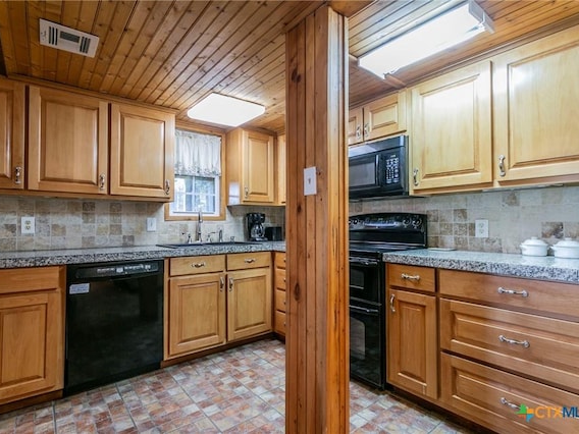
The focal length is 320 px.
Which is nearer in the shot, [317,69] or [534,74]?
[317,69]

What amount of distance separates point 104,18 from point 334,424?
2.20 metres

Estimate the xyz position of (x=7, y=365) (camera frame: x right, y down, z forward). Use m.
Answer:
(-1.68, 0.89, 1.84)

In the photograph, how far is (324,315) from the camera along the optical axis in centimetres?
138

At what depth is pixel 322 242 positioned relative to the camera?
140 cm

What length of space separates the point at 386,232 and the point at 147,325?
2059mm

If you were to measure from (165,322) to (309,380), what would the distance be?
147 centimetres

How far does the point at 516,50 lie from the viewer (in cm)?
191

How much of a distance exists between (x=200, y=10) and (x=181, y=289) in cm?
193

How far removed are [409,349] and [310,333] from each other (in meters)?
0.95

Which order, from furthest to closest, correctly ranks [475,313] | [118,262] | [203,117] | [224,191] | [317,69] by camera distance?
1. [224,191]
2. [203,117]
3. [118,262]
4. [475,313]
5. [317,69]

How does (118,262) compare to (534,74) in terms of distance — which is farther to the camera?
(118,262)

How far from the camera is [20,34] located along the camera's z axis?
5.50ft

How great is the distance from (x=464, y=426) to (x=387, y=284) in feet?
2.83

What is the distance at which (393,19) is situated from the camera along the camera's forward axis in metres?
1.66

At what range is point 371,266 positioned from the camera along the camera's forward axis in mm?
2225

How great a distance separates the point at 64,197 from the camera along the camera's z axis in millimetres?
2377

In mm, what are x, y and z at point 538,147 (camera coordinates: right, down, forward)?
(1394, -391, 1849)

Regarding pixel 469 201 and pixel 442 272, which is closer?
pixel 442 272

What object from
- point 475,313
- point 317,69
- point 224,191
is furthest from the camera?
point 224,191

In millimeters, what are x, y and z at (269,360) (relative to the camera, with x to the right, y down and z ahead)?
(-169, 1198, 2671)

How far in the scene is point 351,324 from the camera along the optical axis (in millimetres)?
2347

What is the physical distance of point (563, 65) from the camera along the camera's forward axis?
176cm
